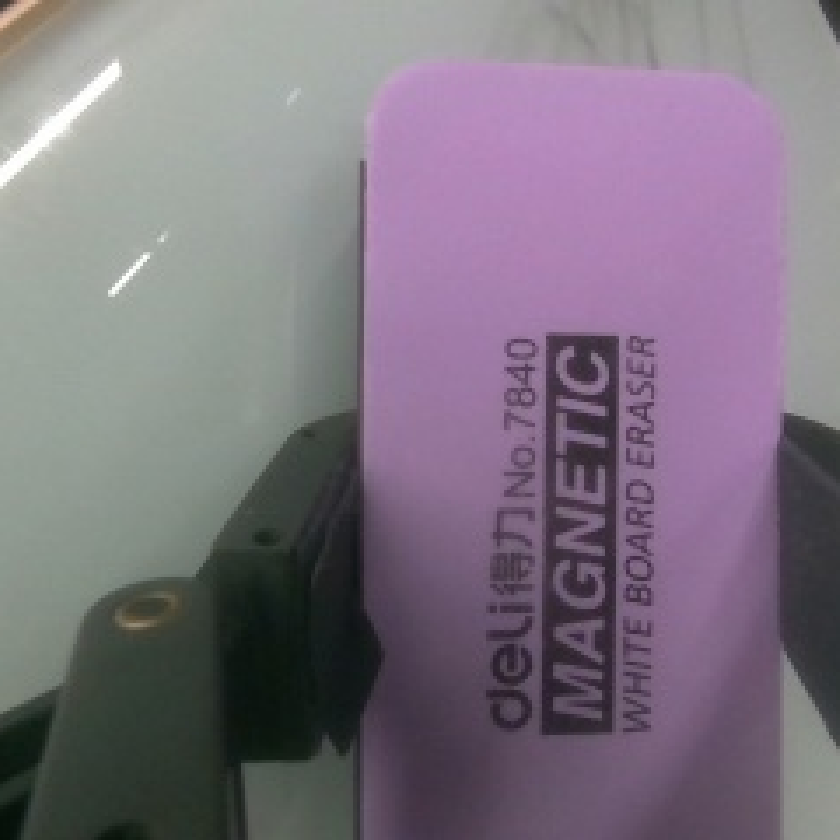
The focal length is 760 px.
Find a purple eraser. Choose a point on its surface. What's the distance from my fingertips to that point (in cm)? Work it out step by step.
Where the fingertips would meet: at (551, 470), depth ≈ 11.4 cm
Purple eraser: at (575, 264), depth ≈ 8.5 cm
Ahead = object depth - fingertip depth = 8.5 - 11.4 = -2.9 cm
Right of the fingertips ≈ 0.0 cm
Down from the fingertips ≈ -2.5 cm
Straight-line distance = sqrt(ahead^2 + right^2 + down^2) = sqrt((-2.9)^2 + 0.0^2 + (-2.5)^2) = 3.8 cm
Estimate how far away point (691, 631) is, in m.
0.08
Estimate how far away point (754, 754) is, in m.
0.09
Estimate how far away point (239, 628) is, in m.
0.07
